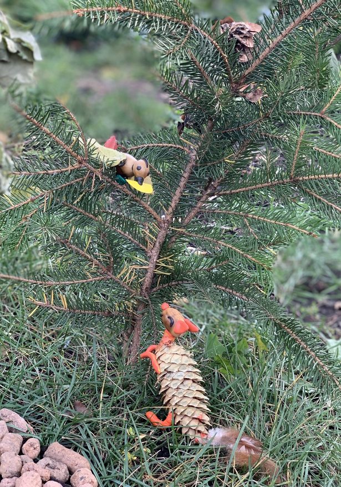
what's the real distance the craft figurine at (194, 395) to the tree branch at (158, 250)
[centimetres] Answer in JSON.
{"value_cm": 16.8}
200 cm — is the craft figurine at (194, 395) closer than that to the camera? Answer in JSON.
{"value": true}
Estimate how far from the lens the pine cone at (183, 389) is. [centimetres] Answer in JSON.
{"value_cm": 80.2}
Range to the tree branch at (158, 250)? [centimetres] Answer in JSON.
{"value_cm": 81.8}
